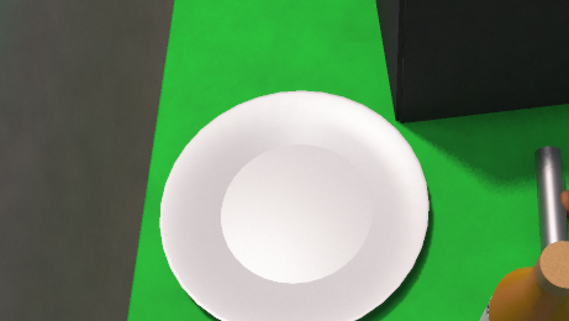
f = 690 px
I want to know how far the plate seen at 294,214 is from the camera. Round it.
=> 68 centimetres.
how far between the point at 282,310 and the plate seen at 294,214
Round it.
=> 10 centimetres.
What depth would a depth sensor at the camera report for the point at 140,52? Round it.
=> 117 centimetres.
